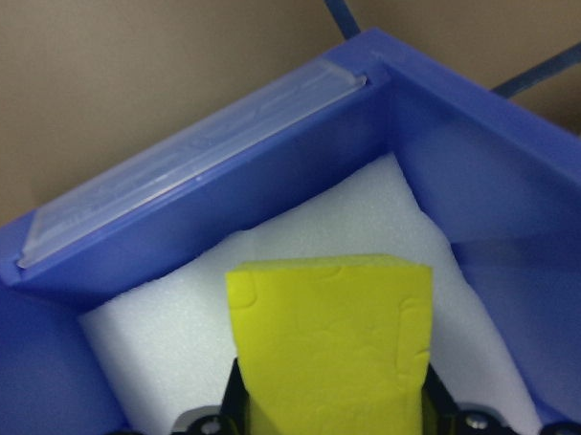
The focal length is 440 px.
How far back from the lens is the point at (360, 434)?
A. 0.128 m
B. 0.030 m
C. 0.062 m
A.
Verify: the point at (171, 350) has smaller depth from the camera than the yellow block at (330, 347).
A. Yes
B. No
B.
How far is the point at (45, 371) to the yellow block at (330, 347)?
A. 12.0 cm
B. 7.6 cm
A.
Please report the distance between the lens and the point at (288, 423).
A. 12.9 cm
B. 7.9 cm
A.
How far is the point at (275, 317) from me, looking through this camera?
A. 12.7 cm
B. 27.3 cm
A.
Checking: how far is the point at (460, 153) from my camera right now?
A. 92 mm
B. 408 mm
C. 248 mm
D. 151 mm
D.
